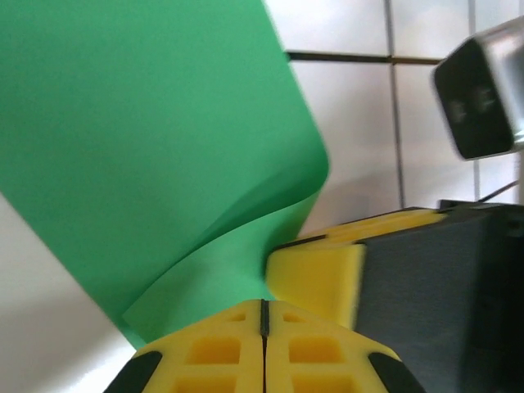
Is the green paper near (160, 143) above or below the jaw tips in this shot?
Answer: above
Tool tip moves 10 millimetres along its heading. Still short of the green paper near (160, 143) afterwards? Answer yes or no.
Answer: yes
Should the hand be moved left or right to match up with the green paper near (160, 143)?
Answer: left
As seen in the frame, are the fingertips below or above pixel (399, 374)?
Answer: above
